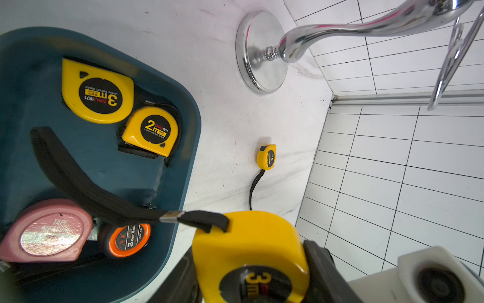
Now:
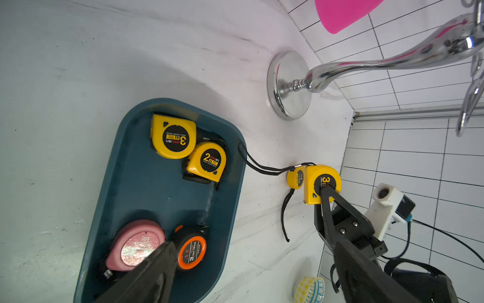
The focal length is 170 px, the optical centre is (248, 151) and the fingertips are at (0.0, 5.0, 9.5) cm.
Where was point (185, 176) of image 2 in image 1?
[121, 147]
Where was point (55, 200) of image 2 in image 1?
out of view
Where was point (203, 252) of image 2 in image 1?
[147, 237]
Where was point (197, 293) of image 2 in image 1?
[134, 284]
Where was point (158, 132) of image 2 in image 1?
[72, 84]
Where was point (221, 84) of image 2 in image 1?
[174, 38]
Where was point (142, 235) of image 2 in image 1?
[54, 217]
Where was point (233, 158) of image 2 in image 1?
[187, 129]
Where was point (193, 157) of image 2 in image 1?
[130, 124]
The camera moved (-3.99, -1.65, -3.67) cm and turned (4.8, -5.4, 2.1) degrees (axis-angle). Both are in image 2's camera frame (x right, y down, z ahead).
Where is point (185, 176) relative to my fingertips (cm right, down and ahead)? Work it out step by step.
Same point in image 1: (121, 147)
Lens distortion: small
Corrected for the turn = (121, 147) rotated by (-4.8, 5.4, -2.1) degrees = (144, 165)
Disparity in x = 144 - 185 = -41 px
Pixels from centre = 144 - 248 = -104 px
Depth = (focal length × move right - pixels from centre × move ahead) / disparity = (170 × (-3.99) - (-104) × (-3.67)) / (-41) = (-678.3 - 381.68) / (-41) = -1059.98 / (-41) = 25.9 cm
Right of the camera ≈ -9.6 cm
Down from the camera ≈ 3.6 cm
Offset = (right, down, depth) - fingertips = (-9.6, 3.6, 25.9) - (0.0, 5.0, 9.5) = (-9.6, -1.4, 16.4) cm
Between the fingers? no
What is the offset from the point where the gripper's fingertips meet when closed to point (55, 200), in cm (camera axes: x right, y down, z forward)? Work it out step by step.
Same point in image 1: out of view, so can't triangulate
Depth by eye ≈ 18.6 cm
Right of the camera ≈ -21.2 cm
Down from the camera ≈ 5.0 cm
Offset = (right, down, depth) - fingertips = (-21.2, 5.0, 18.6) - (0.0, 5.0, 9.5) = (-21.2, 0.0, 9.1) cm
Between the fingers? no
